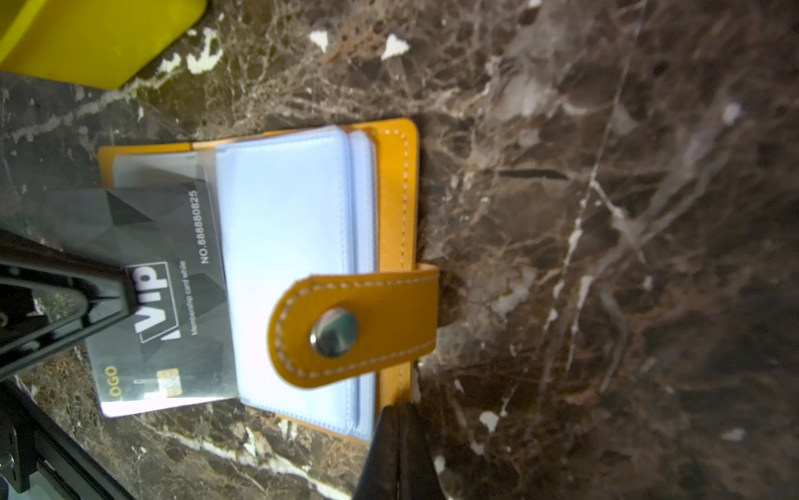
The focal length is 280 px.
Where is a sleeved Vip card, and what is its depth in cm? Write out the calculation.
Pixel: (162, 358)
Edges: (122, 188), (158, 408)
Size in pixels = √((158 - 122)² + (408 - 188)²) = 223 px
Real size ≈ 8.6 cm
Distance = focal length × real size / size in pixels = 280 × 8.6 / 223 = 10.8 cm
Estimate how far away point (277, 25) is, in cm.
10.0
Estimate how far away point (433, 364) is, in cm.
9.3
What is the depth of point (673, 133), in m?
0.064
